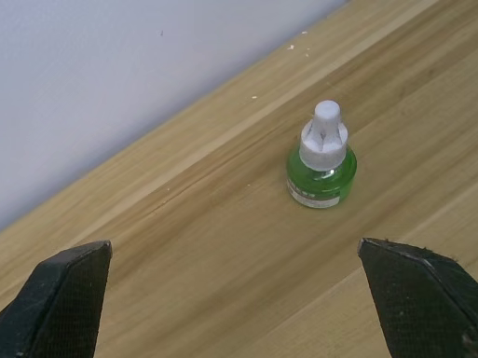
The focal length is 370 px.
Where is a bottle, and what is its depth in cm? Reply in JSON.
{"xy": [322, 163], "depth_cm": 24.1}
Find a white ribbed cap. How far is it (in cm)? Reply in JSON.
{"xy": [324, 135], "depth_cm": 22.7}
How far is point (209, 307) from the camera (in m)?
0.260
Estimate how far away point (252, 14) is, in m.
0.360
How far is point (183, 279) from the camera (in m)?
0.273
